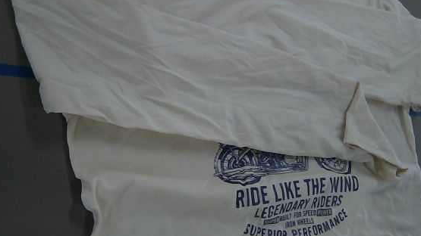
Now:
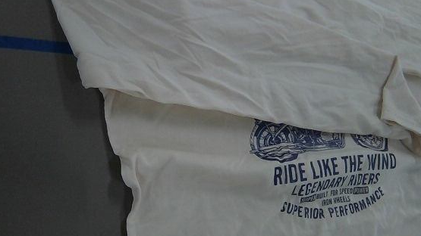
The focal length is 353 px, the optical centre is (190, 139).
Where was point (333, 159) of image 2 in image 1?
[295, 182]
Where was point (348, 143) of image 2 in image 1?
[312, 166]
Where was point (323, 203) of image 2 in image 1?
[286, 225]
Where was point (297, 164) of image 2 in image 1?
[259, 187]
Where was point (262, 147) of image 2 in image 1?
[225, 170]
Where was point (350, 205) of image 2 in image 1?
[314, 227]
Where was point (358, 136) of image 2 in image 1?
[322, 159]
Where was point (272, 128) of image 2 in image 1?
[236, 151]
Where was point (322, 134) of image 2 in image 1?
[286, 157]
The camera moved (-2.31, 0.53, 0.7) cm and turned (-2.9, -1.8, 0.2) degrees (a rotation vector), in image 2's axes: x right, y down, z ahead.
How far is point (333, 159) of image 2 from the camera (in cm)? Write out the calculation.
Same point in image 1: (295, 182)
Lens distortion: small
Corrected for the turn = (295, 182) rotated by (2.9, 1.8, -0.2) degrees = (307, 164)
Disparity in x = 307 - 333 = -26 px
Pixels from centre = 307 - 190 = 117 px
Depth = (focal length × move right - pixels from centre × move ahead) / disparity = (353 × (-2.31) - 117 × 0.7) / (-26) = (-815.43 - 81.9) / (-26) = -897.33 / (-26) = 34.5 cm
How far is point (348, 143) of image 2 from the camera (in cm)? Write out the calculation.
Same point in image 1: (312, 166)
Lens distortion: small
Corrected for the turn = (312, 166) rotated by (2.9, 1.8, -0.2) degrees = (324, 148)
Disparity in x = 324 - 348 = -24 px
Pixels from centre = 324 - 190 = 134 px
Depth = (focal length × move right - pixels from centre × move ahead) / disparity = (353 × (-2.31) - 134 × 0.7) / (-24) = (-815.43 - 93.8) / (-24) = -909.23 / (-24) = 37.9 cm
